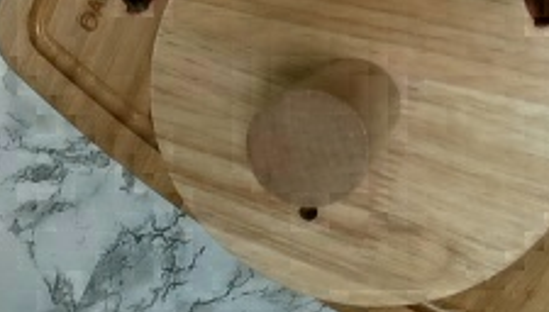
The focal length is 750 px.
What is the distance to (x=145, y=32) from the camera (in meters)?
0.284

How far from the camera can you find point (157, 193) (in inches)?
11.74

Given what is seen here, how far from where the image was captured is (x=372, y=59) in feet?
0.769

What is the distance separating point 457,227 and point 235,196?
7.3 cm

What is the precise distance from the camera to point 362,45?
0.234 meters

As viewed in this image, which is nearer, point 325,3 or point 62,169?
point 325,3

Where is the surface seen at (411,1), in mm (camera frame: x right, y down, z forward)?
(40, -46, 226)

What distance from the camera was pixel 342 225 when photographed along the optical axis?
0.832ft

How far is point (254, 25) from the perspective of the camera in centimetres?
24.1

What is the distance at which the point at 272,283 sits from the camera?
1.038ft

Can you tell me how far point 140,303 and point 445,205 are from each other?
6.10 inches

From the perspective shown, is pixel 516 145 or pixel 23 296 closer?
pixel 516 145

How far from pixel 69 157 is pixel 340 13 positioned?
15.1 cm

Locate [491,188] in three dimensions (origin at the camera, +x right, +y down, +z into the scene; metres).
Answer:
(0.065, 0.010, 0.237)

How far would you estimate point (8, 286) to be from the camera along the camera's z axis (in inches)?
13.81

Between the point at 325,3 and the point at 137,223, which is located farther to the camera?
the point at 137,223

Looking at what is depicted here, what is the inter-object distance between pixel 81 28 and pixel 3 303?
14.8 centimetres

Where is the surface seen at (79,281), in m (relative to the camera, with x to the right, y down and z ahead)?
(-0.090, 0.058, 0.340)

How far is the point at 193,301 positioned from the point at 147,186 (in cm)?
5.4

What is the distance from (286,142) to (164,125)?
86 millimetres

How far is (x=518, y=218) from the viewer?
0.778 feet
